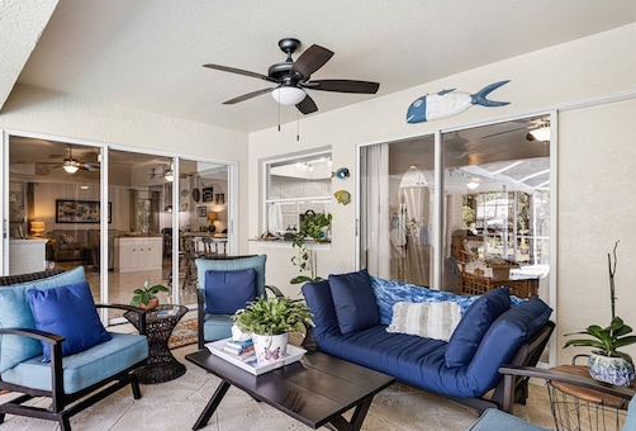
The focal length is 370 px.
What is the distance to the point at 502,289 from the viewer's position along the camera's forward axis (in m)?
2.69

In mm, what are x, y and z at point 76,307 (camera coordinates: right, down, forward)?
(-1655, 630, 2392)

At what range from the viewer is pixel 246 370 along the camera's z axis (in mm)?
2072

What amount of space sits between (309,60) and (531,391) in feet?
9.72

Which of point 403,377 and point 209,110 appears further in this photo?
point 209,110

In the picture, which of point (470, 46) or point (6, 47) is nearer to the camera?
point (6, 47)

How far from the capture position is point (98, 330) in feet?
8.16

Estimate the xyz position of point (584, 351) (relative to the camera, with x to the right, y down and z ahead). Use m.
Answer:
(2.06, 1.07, 3.06)

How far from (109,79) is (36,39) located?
146cm

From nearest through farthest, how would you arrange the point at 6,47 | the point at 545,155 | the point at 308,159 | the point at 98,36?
the point at 6,47
the point at 98,36
the point at 545,155
the point at 308,159

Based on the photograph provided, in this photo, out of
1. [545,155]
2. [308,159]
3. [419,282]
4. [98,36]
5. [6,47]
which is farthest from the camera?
[308,159]

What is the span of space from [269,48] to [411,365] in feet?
8.35

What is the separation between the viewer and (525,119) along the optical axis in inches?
134

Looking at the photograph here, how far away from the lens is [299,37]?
2778mm

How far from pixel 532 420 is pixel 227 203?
437cm

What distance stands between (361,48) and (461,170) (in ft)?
5.24

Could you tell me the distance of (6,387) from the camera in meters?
2.13

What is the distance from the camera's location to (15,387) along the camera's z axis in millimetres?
2115

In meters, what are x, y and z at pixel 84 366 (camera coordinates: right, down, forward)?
(-1.43, 0.92, 2.13)

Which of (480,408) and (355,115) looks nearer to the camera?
(480,408)

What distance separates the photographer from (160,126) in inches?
182

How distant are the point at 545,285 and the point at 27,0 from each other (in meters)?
3.97

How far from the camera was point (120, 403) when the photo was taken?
98.0 inches
